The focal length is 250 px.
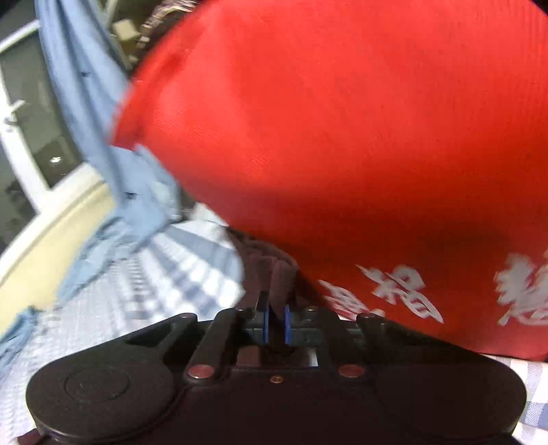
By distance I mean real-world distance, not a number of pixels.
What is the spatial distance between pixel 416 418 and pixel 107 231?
920 mm

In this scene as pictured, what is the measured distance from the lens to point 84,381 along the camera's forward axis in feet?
0.132

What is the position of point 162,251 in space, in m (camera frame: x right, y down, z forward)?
(-0.240, 0.033, 0.495)

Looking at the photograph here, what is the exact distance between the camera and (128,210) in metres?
0.676

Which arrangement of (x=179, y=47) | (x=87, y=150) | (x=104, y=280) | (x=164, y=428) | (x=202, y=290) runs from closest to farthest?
(x=164, y=428) → (x=179, y=47) → (x=202, y=290) → (x=104, y=280) → (x=87, y=150)

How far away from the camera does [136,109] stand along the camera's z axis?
154 millimetres

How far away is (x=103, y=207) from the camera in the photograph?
84.0cm

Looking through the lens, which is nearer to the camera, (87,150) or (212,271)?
(212,271)

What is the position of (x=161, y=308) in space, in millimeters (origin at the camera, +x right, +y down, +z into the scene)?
(-166, 104, 328)

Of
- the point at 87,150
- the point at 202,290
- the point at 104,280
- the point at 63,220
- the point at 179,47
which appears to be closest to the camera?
the point at 179,47

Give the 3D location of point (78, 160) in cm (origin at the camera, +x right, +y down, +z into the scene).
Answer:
(-85.8, -32.7, 81.7)

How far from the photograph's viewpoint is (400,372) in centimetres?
5.1

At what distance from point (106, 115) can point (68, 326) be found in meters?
0.619

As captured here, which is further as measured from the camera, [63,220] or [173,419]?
[63,220]

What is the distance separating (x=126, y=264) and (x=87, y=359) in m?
0.615

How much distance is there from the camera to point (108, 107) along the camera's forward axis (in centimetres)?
58.8

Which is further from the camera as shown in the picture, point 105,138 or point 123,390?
point 105,138

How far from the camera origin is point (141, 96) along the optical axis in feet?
0.477

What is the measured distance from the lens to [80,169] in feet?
2.679

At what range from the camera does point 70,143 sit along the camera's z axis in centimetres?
79.5

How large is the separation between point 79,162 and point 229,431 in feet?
3.935

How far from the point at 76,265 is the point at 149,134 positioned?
0.875 m

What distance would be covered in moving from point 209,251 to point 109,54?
0.768m
